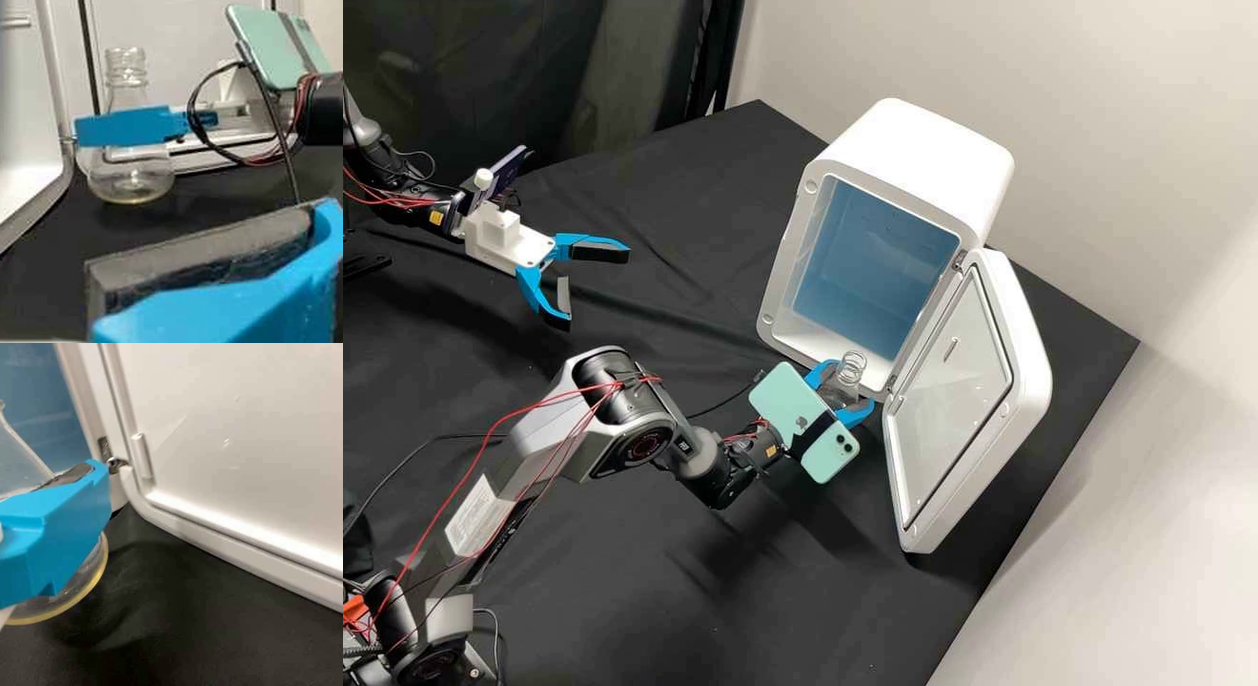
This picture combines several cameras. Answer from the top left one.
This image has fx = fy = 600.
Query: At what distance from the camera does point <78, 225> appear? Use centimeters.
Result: 59.6
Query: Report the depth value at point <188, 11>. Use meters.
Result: 0.642
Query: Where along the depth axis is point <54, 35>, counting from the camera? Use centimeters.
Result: 62.2
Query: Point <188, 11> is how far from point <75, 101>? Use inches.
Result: 6.0
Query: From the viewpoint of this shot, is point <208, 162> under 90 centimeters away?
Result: yes
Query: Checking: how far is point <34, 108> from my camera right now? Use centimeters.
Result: 64.0
